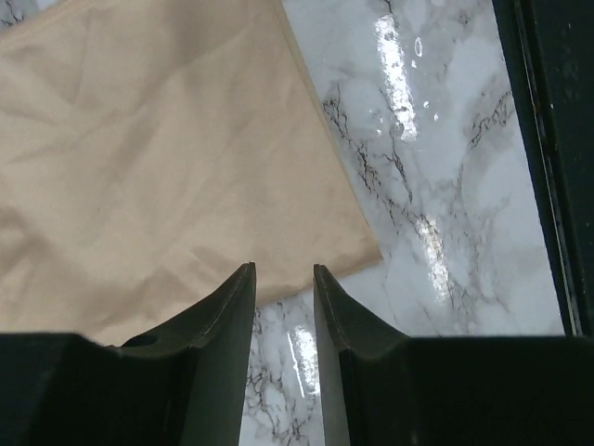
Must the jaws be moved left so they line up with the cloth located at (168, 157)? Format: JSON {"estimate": true}
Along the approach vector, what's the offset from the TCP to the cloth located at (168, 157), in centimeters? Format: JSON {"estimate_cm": 11.4}
